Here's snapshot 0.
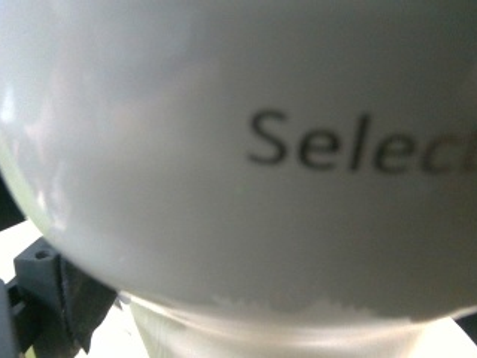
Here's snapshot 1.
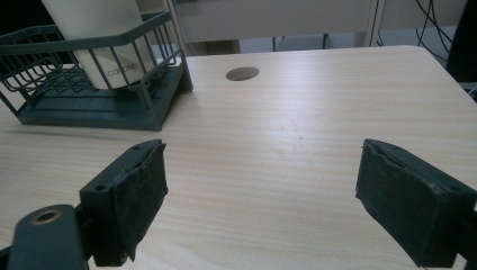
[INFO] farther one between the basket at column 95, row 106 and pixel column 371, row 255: the basket at column 95, row 106
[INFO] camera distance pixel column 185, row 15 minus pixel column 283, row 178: 53.7 inches
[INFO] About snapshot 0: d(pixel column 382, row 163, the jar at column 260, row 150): 0.7 inches
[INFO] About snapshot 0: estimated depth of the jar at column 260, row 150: 1.8 inches
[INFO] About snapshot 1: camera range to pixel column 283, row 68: 14.5 inches
